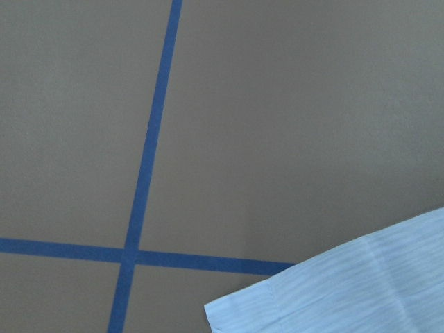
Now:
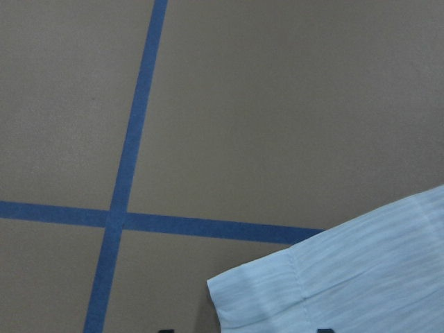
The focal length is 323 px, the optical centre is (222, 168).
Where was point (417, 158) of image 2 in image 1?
[367, 205]
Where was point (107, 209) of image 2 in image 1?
[122, 247]
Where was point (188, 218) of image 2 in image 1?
[188, 254]
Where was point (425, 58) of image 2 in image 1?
[376, 121]
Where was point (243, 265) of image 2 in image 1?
[233, 293]
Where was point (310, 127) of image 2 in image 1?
[285, 178]
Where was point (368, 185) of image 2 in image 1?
[329, 227]
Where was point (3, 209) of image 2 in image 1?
[33, 248]
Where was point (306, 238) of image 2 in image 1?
[281, 270]
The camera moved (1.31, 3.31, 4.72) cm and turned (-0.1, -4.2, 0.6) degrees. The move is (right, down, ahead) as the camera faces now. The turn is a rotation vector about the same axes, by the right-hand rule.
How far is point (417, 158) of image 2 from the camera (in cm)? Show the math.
Same point in image 1: (367, 205)
Lens distortion: small
Without the rotation = (367, 205) rotated by (0.1, 4.2, -0.6) degrees = (397, 204)
Disparity in y = 204 - 158 = 46 px
Pixels from centre = 204 - 168 = 36 px
Depth = (focal length · move down - pixels from centre · move ahead) / disparity = (323 · 3.31 - 36 · 4.72) / 46 = (1069.13 - 169.92) / 46 = 899.21 / 46 = 19.5 cm
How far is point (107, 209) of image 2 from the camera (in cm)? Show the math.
Same point in image 1: (122, 247)
Lens distortion: small
Without the rotation = (122, 247) rotated by (0.1, 4.2, -0.6) degrees = (148, 246)
Disparity in x = 148 - 107 = 41 px
Pixels from centre = 148 - 222 = -74 px
Depth = (focal length · move right - pixels from centre · move ahead) / disparity = (323 · 1.31 - (-74) · 4.72) / 41 = (423.13 - (-349.28)) / 41 = 772.41 / 41 = 18.8 cm
